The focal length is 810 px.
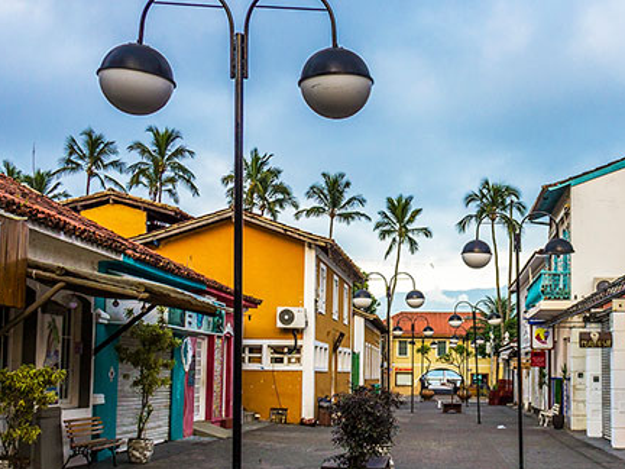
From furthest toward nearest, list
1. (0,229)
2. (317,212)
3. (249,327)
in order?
(317,212)
(249,327)
(0,229)

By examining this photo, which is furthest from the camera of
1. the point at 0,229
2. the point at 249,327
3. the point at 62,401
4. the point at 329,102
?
the point at 249,327

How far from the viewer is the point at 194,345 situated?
2019 centimetres

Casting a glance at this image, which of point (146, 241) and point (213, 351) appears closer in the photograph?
point (213, 351)

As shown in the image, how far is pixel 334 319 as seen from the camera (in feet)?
105

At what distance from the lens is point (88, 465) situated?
43.4ft

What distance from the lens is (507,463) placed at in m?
14.9

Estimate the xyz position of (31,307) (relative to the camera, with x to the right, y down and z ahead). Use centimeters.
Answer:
(-339, 90, 1030)

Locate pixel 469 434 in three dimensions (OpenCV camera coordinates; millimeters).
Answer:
(4434, 5681, 22410)

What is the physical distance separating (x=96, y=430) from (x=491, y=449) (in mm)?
8848

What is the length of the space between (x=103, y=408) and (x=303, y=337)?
40.1 ft

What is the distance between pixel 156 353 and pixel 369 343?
117 ft

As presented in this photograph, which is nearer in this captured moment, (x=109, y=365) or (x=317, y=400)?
(x=109, y=365)

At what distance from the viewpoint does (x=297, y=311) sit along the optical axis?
2591 centimetres

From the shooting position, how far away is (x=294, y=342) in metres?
26.1

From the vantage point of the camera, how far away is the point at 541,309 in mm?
25719

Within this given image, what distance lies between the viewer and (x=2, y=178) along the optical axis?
567 inches

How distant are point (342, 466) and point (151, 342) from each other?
226 inches

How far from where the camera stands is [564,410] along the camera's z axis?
2534 cm

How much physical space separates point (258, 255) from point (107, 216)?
5.69 meters

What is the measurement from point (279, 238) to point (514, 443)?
35.9 feet

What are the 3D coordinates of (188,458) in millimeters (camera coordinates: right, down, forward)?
(-2319, 4227, 15473)

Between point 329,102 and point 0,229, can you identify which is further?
point 0,229
